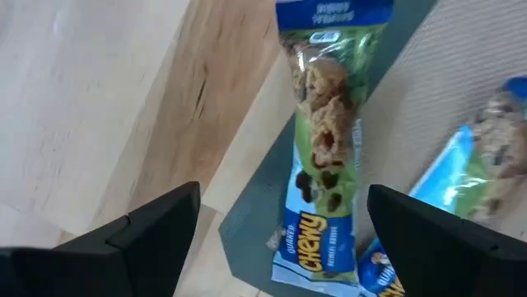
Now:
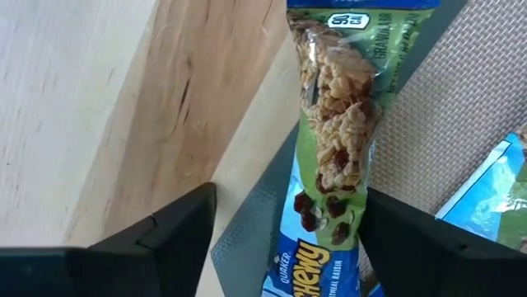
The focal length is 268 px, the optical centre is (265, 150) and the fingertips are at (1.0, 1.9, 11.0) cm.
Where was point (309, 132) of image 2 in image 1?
[304, 123]
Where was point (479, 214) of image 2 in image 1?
[442, 190]
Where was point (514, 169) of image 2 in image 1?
[466, 153]
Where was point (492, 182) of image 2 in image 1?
[451, 164]
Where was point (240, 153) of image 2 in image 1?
[245, 142]
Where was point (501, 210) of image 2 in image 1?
[458, 187]
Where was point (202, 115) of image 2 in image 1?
[214, 111]
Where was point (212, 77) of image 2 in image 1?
[222, 81]
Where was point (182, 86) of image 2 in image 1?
[199, 86]
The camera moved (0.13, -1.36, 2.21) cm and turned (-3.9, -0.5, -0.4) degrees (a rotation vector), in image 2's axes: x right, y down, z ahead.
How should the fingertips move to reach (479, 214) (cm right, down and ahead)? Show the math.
Match in image 1: (442, 190)
Lens distortion: small
With the camera's turn undone = (442, 190) rotated by (3.9, 0.5, 0.4) degrees = (444, 173)
Shift in y = 173 - 214 = -41 px
Pixels from centre = 173 - 150 = 23 px
Depth = (focal length · move down - pixels from centre · move ahead) / shift = (268 · (-1.36) - 23 · 2.21) / (-41) = (-364.48 - 50.83) / (-41) = -415.31 / (-41) = 10.1 cm
Right of the camera = (x - centre x) · depth / focal length = (479 - 265) · 10.1 / 268 = 8.1 cm
Down from the camera = (y - centre y) · depth / focal length = (214 - 150) · 10.1 / 268 = 2.4 cm
From the fingertips = (right, down, depth) - fingertips = (8.1, 2.4, 10.1) - (1.0, 1.9, 11.0) = (7.1, 0.5, -0.9) cm
If I closed now, would that point be between the fingertips? no
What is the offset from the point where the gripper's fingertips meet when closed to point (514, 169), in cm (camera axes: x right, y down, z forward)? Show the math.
Match in image 1: (466, 153)
Lens distortion: small
With the camera's turn undone = (466, 153) rotated by (3.9, 0.5, 0.4) degrees = (470, 136)
Shift in x = 470 - 514 = -44 px
Pixels from centre = 470 - 265 = 205 px
Depth = (focal length · move right - pixels from centre · move ahead) / shift = (268 · 0.13 - 205 · 2.21) / (-44) = (34.84 - 453.05) / (-44) = -418.21 / (-44) = 9.5 cm
Right of the camera ≈ 9.0 cm
Down from the camera ≈ 0.7 cm
From the fingertips = (right, down, depth) - fingertips = (9.0, 0.7, 9.5) - (1.0, 1.9, 11.0) = (8.0, -1.2, -1.5) cm
If I closed now, would that point be between the fingertips? no
